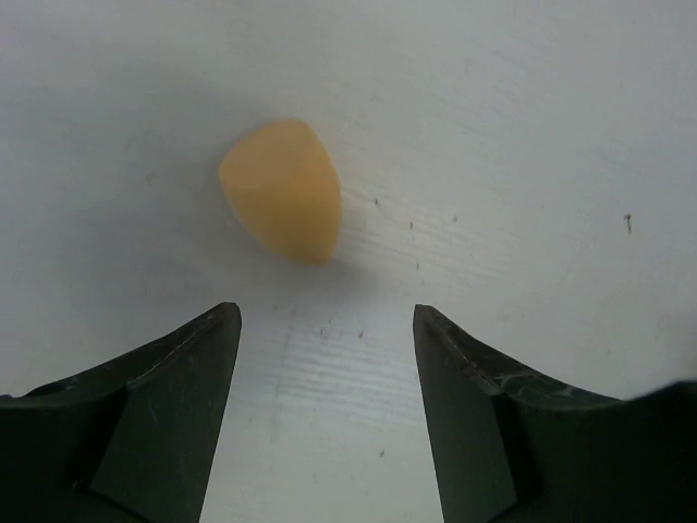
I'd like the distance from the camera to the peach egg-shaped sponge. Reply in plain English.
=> Roughly 14.2 cm from the viewpoint.
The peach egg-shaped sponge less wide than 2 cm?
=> No
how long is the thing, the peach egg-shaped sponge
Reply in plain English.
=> close to 5.7 cm
